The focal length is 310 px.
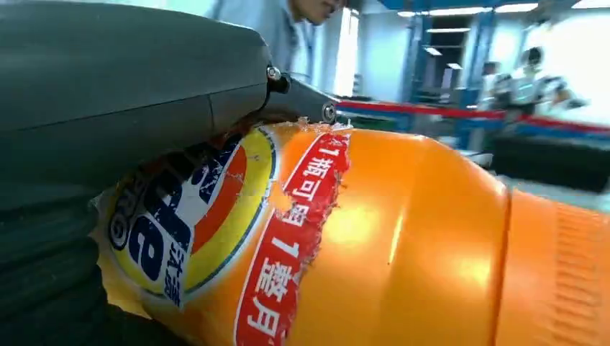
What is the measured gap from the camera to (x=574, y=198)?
614 mm

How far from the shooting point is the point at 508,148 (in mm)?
725

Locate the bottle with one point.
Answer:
(374, 237)

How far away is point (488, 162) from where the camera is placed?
750 millimetres

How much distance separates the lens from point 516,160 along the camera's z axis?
2.350 ft
